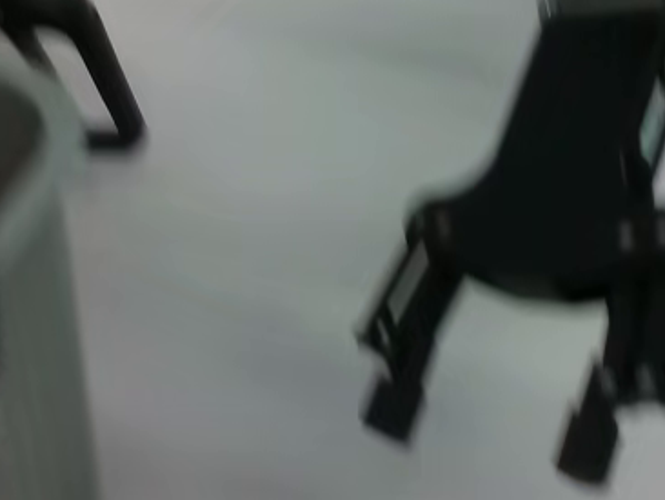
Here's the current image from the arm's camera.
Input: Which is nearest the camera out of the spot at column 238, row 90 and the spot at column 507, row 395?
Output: the spot at column 507, row 395
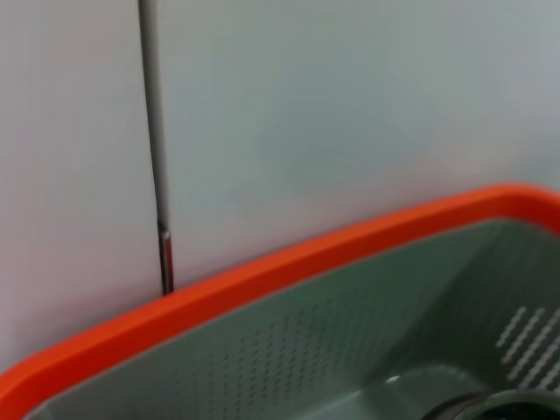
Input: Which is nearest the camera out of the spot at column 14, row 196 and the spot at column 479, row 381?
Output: the spot at column 14, row 196
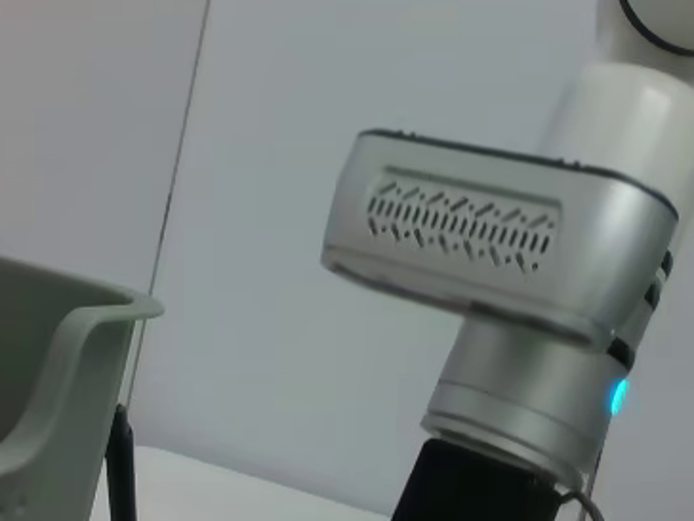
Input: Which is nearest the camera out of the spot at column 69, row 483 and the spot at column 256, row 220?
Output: the spot at column 69, row 483
